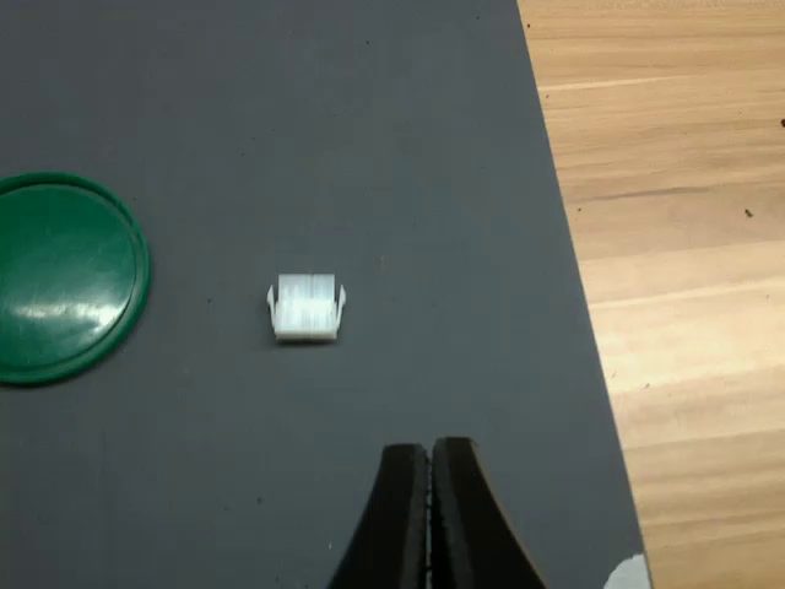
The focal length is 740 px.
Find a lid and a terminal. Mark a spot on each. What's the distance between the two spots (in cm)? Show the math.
Lid: pixel (61, 276), depth: about 29.7 cm
Terminal: pixel (307, 307), depth: about 29.6 cm
Offset in the image plane: about 9.8 cm
Depth offset = 29.7 - 29.6 = 0.1 cm
Total distance = sqrt(offset in the image plane^2 + depth offset^2) = sqrt(9.8^2 + 0.1^2) = 9.8 cm
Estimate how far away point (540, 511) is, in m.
0.285
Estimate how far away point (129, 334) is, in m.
0.300
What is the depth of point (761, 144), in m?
0.346
